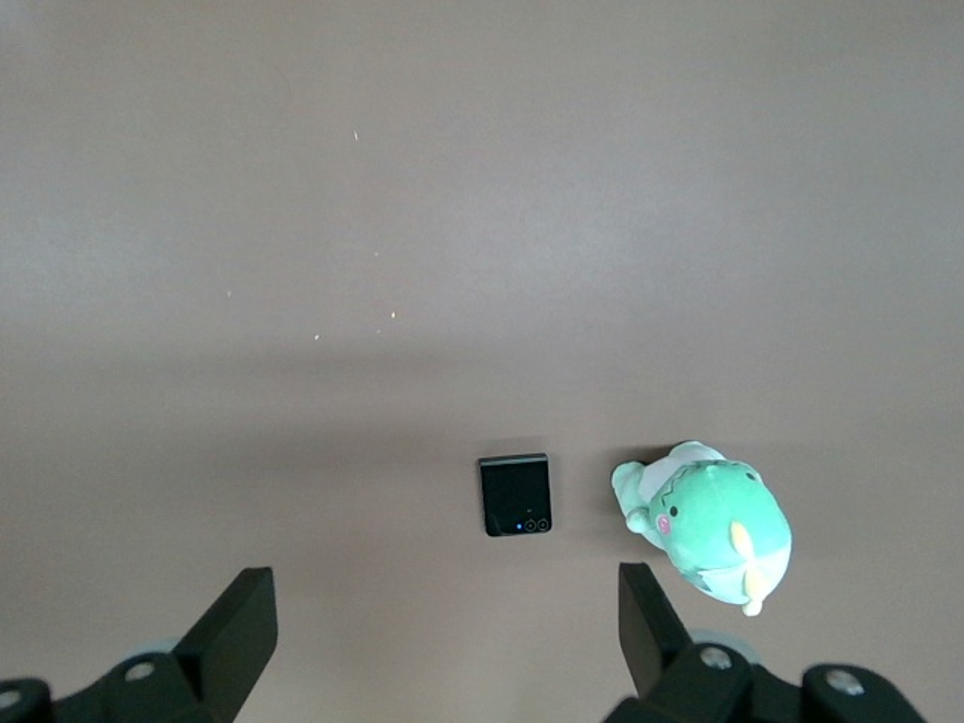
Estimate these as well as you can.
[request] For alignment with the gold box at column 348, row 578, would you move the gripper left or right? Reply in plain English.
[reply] There isn't a gold box in this view.
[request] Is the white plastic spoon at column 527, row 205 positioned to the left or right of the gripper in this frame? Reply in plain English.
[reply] I don't see any white plastic spoon in this image.
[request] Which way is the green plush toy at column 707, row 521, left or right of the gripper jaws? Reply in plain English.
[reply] From what I can see, right.
